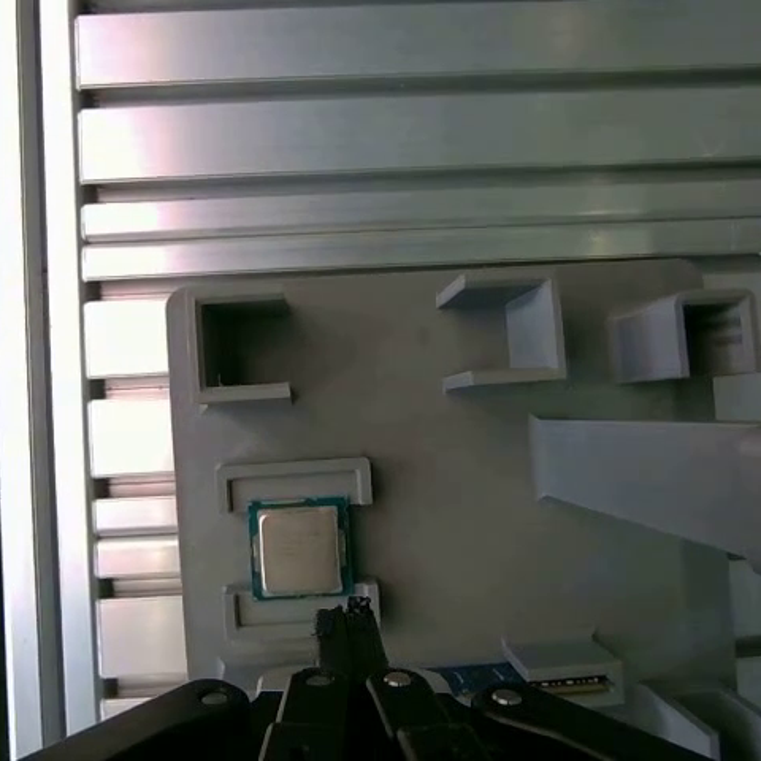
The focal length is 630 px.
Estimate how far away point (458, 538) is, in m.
0.247
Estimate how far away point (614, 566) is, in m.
0.249
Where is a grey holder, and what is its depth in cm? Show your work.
Location: (677, 352)
Opposite edges: (681, 293), (687, 377)
Size in pixels = √((687 - 681)² + (377 - 293)²) = 84 px
True size ≈ 2.9 cm
Distance from the camera = focal length × true size / size in pixels = 630 × 2.9 / 84 = 21.8 cm
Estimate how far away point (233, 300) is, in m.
0.212
